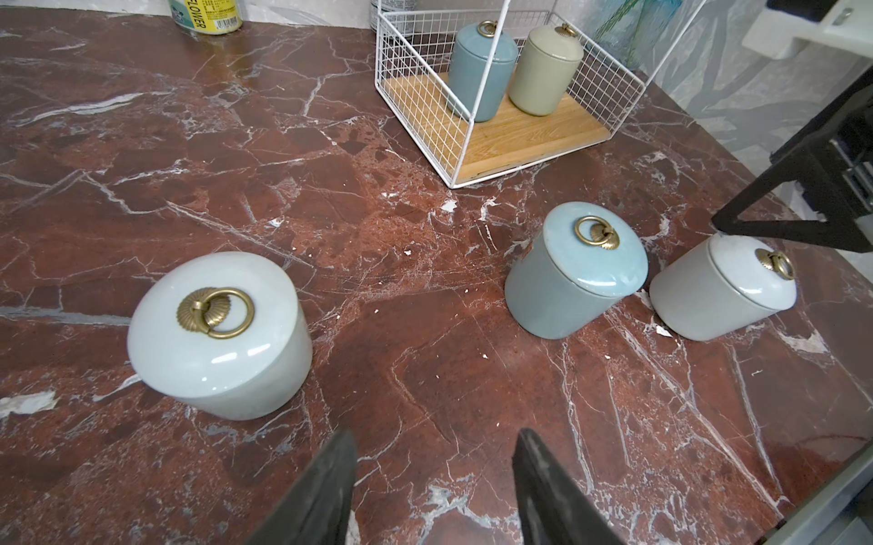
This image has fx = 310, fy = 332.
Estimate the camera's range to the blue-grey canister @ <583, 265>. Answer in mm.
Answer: The camera is 210 mm from the blue-grey canister @ <583, 265>.
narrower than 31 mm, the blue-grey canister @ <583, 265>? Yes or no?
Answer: No
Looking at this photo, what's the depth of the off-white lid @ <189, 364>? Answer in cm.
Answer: Somewhere near 13.7 cm.
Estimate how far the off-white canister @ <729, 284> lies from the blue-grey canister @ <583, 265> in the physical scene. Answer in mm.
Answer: 147 mm
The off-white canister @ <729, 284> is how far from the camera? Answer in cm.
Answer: The camera is 25.2 cm from the off-white canister @ <729, 284>.
